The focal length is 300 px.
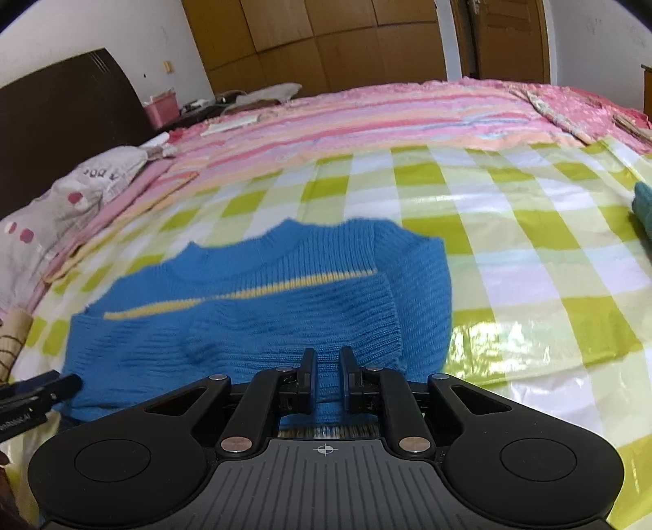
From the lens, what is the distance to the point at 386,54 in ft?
5.17

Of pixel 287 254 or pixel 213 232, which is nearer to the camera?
pixel 287 254

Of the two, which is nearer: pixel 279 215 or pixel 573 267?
pixel 573 267

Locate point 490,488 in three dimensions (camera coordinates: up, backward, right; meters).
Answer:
(-0.037, -0.039, 0.029)

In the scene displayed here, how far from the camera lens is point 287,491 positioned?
44 mm

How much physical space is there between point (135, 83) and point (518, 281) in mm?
1833

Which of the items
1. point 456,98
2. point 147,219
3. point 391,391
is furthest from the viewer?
point 456,98

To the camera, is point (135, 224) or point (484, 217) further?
point (135, 224)

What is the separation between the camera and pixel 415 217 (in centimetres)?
27.0

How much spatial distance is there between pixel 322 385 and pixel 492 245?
17.6cm

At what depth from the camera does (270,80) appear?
177.0 cm

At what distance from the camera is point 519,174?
292mm

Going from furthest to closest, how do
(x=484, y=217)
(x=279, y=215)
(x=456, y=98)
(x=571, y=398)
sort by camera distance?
(x=456, y=98) > (x=279, y=215) > (x=484, y=217) > (x=571, y=398)

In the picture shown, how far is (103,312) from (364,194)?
0.31 m

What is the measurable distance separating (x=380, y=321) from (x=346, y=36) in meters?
2.11

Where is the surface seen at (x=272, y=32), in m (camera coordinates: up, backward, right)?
(1.668, -1.506, -0.364)

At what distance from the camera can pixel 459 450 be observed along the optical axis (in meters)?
0.05

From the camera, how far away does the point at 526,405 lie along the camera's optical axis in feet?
0.43

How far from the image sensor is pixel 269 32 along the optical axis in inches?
59.50

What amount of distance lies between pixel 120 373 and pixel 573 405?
12.19 inches

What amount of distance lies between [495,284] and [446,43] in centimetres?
226.4

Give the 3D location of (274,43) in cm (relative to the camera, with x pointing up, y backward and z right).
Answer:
(160.9, -156.9, -35.9)

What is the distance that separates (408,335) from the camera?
166 mm
